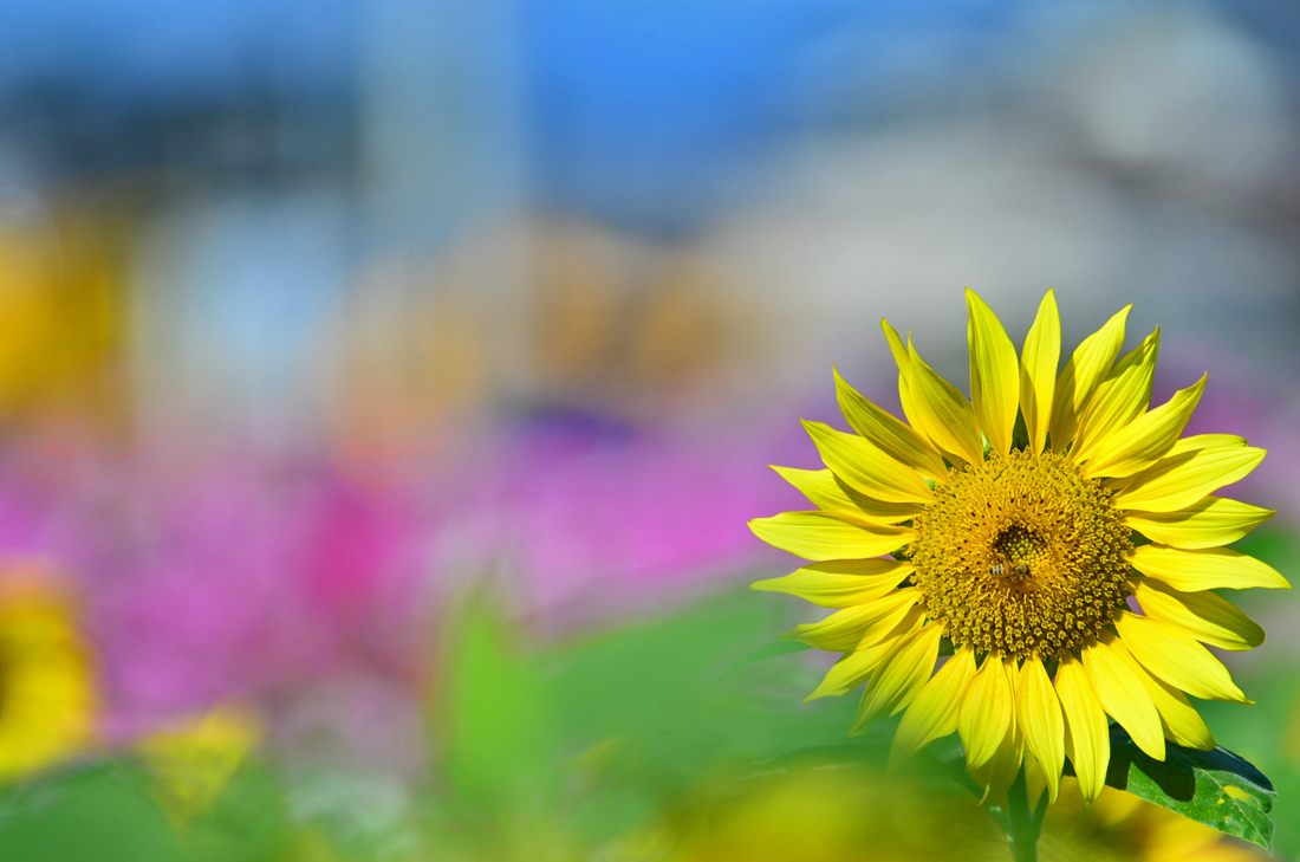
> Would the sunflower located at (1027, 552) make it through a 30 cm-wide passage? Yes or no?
yes
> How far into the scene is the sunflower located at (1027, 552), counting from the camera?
about 51.1 cm
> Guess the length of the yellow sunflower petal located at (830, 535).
about 5.1 cm
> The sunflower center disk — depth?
about 51.3 cm
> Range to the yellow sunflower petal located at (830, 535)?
about 49.4 cm
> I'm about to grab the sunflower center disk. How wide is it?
about 6.6 cm
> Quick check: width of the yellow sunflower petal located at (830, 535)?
about 1.5 cm
